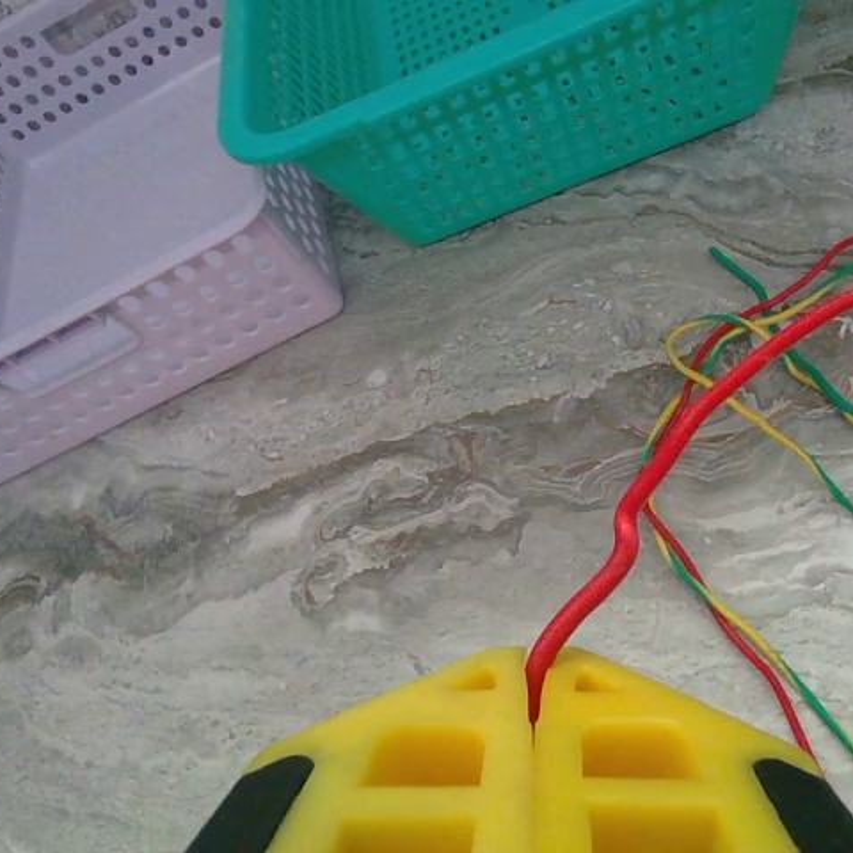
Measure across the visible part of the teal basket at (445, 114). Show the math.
Physical span ≈ 22.7 cm
Edges: (221, 121), (734, 121)
Span in pixels = 734 - 221 = 513 px
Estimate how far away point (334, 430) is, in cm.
32.8
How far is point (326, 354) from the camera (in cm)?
35.2
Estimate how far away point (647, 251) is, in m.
0.32
